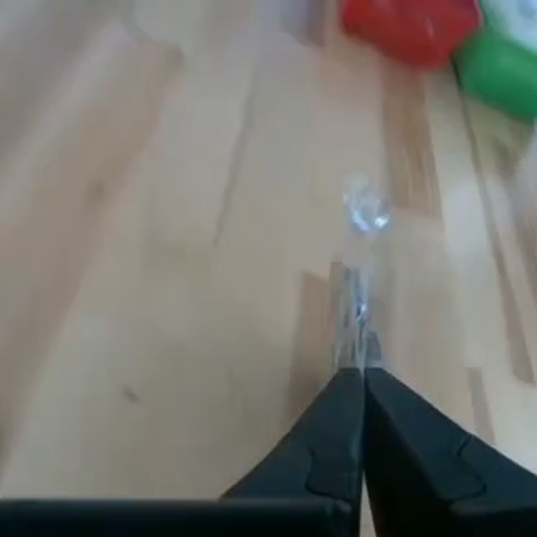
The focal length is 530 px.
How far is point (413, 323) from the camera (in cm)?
26.5
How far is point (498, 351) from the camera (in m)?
0.279
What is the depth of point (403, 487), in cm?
7.4
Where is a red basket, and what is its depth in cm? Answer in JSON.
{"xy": [416, 30], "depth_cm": 42.5}
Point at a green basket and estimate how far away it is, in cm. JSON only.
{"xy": [514, 76], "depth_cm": 44.8}
